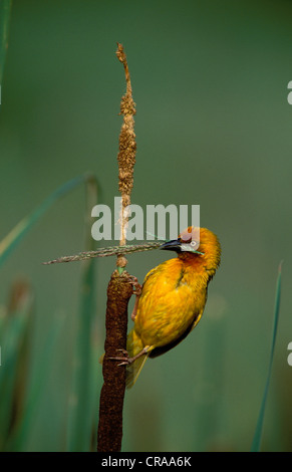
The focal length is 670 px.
Input: Tell me if the brown reed stem at pixel 118,290 would slide into a 0.8 centimeters opening without touching the sides.
Output: No.
Input: Could you tell me the width of the thin twig at pixel 107,252? I need it in centimetres.
Output: It's about 0.8 centimeters across.
